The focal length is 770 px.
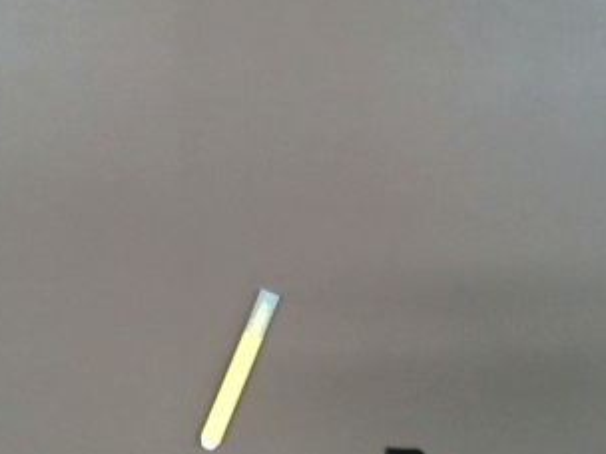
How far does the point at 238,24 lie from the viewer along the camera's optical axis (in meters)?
0.57

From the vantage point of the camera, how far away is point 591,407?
0.65 m

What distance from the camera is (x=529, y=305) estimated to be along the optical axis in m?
0.64

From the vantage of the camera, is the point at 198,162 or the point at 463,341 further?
the point at 463,341

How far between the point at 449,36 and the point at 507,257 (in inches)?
7.00

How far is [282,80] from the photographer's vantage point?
58.1 centimetres

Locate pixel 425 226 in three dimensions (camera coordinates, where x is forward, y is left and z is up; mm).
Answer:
(613, -93, 2)

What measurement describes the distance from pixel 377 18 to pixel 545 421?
0.35 m

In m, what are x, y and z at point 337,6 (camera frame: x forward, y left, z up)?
(0.579, -0.026, 0.166)

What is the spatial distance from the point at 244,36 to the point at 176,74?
58 millimetres

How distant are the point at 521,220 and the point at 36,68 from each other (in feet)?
1.28

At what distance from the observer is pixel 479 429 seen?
2.113 ft

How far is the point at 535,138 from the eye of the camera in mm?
615

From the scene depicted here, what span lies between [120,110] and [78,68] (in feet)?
0.14

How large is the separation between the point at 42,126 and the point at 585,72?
0.42 meters

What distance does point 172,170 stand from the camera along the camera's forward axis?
22.81 inches

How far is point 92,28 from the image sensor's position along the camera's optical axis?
1.822 ft

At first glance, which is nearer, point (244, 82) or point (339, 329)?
point (244, 82)

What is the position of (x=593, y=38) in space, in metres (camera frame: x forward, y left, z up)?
(0.610, -0.220, 0.145)

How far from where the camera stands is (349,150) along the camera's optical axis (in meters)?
0.60

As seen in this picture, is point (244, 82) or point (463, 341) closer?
point (244, 82)
